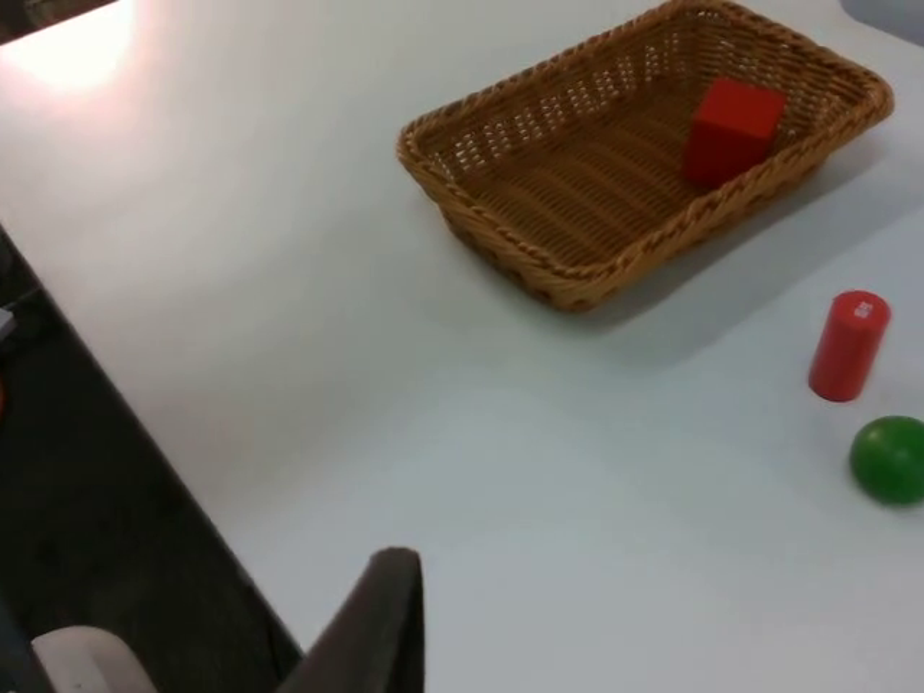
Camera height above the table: 39 cm
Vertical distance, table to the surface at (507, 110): 5 cm
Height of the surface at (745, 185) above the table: 6 cm
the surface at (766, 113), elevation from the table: 7 cm
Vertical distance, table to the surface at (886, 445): 3 cm
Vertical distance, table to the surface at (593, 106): 3 cm
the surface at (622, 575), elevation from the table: 0 cm
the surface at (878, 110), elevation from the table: 6 cm
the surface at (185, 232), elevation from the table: 0 cm
